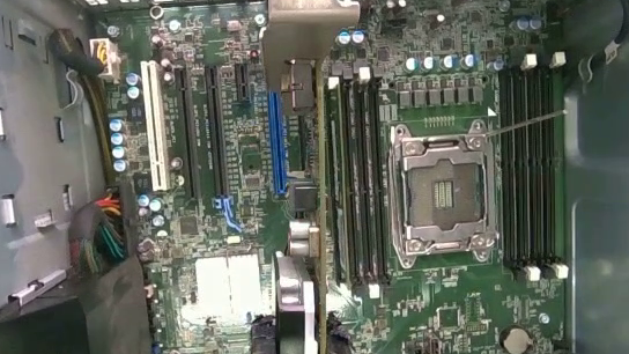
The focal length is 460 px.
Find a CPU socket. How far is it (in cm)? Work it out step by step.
Position in the image: (441, 176)
Endpoints: (439, 136), (446, 252)
Apparent span = √((446 - 439)² + (252 - 136)²) = 116 px
True span ≈ 8.3 cm
Depth = focal length × true span / apparent span = 460 × 8.3 / 116 = 32.9 cm
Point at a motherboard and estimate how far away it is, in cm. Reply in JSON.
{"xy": [448, 273], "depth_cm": 33.2}
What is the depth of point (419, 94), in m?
0.314
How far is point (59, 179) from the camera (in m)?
0.252
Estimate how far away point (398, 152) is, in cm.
32.1
